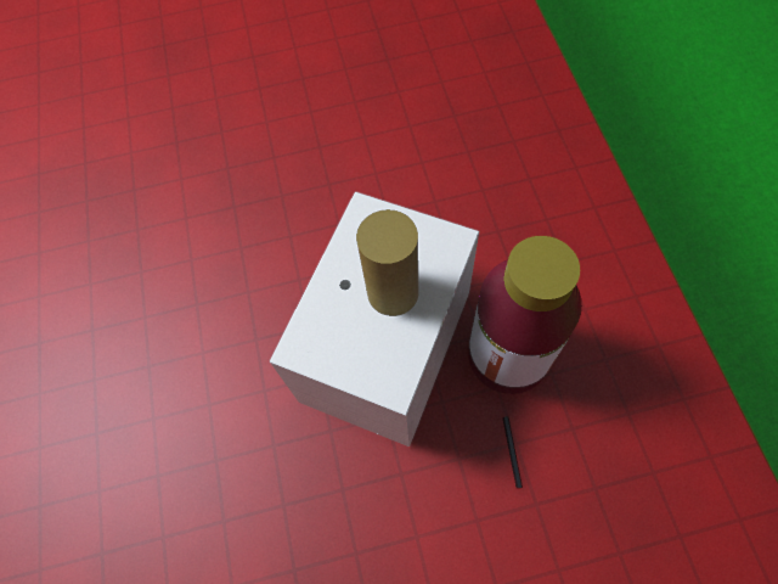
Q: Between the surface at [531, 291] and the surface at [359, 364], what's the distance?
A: approx. 86 millimetres
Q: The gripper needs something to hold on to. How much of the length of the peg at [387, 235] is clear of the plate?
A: approx. 55 millimetres
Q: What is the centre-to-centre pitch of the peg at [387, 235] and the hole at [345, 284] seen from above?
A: approx. 24 millimetres
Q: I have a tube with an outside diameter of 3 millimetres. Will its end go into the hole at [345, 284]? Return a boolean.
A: true
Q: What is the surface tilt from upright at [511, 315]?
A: approx. 26°
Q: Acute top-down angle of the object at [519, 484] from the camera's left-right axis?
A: approx. 83°
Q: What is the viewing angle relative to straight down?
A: approx. 25°
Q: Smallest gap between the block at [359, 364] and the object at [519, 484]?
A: approx. 43 millimetres
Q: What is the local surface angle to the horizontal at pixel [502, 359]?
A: approx. 90°
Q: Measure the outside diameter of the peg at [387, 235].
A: approx. 25 millimetres
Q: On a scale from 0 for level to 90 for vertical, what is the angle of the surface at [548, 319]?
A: approx. 64°
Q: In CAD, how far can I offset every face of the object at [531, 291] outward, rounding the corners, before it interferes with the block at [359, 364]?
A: approx. 11 millimetres
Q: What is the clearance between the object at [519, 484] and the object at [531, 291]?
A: approx. 14 millimetres
